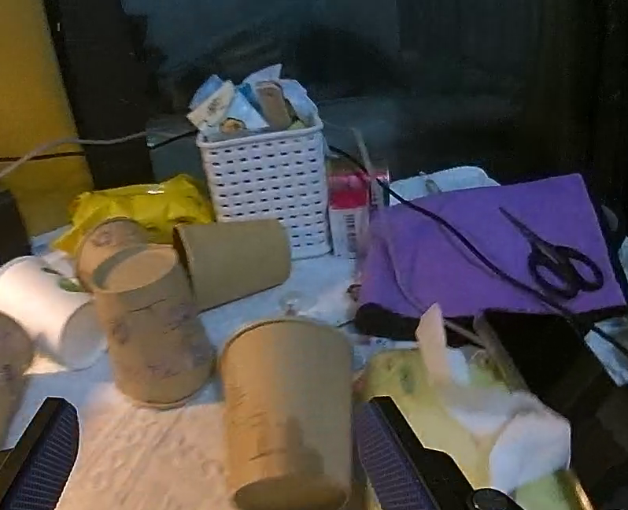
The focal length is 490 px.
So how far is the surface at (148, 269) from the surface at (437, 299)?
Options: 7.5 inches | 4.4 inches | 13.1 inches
7.5 inches
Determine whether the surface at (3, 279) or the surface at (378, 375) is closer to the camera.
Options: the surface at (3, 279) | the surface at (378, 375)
the surface at (378, 375)
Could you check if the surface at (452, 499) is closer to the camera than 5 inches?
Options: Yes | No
Yes
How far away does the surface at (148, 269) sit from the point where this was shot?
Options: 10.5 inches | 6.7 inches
10.5 inches
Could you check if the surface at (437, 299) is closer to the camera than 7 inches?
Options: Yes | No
No
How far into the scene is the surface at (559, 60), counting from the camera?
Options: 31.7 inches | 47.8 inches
31.7 inches
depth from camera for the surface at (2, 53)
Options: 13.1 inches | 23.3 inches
13.1 inches
